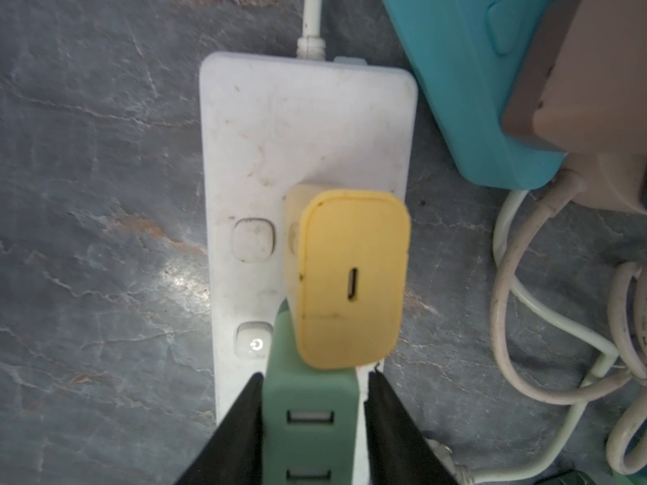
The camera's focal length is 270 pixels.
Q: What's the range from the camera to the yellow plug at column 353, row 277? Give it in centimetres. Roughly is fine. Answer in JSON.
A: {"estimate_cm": 7}
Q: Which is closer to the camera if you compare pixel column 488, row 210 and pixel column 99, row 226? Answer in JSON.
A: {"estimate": "pixel column 99, row 226"}
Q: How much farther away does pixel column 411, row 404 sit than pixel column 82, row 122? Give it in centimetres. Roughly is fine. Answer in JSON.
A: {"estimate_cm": 6}
